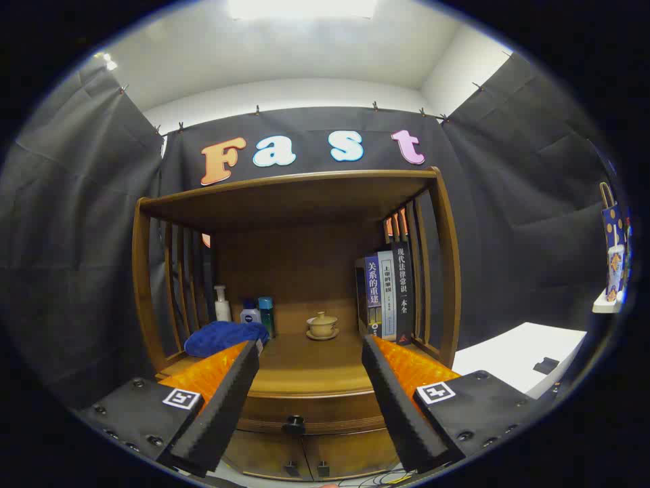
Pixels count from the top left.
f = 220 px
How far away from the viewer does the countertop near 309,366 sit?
~0.409 m
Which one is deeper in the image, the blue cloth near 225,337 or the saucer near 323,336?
The saucer
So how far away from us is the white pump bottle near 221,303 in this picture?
~0.604 m
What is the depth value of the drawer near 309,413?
~0.274 m
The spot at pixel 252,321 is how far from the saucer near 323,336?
~0.212 m
